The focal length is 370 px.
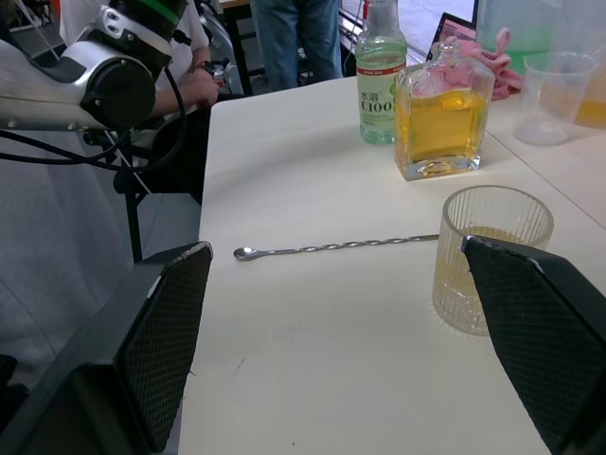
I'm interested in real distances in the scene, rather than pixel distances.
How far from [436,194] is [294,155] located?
0.663 ft

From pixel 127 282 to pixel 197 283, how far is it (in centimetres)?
2.1

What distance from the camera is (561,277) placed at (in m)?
0.070

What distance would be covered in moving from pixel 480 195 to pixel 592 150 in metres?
0.294

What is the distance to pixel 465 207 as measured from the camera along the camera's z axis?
0.279 meters

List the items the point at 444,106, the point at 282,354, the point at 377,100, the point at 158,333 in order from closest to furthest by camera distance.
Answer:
the point at 158,333
the point at 282,354
the point at 444,106
the point at 377,100

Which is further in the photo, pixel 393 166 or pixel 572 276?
pixel 393 166

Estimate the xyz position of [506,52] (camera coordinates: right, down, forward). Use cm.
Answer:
(32.5, -27.6, 58.6)

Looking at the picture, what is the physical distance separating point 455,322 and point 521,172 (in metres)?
0.247

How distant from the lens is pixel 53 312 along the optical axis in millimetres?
707

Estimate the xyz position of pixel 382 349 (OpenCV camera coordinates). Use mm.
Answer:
(60, 96, 283)

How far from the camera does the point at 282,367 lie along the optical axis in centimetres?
28.2

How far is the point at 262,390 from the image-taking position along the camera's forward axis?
27.0cm

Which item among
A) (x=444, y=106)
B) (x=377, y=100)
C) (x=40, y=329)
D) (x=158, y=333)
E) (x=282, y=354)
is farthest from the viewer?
(x=40, y=329)

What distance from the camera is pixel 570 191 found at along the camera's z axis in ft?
1.295

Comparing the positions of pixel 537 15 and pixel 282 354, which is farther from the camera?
pixel 537 15

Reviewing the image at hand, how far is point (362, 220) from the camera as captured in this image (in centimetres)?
40.0

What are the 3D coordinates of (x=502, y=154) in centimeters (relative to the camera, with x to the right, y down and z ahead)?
(25.3, -8.8, 46.7)

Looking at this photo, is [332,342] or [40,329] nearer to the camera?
[332,342]

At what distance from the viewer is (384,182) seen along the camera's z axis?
17.69 inches

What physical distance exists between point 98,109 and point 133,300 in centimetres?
32.1

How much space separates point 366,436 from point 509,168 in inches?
14.11

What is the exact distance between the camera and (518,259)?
7.8 cm
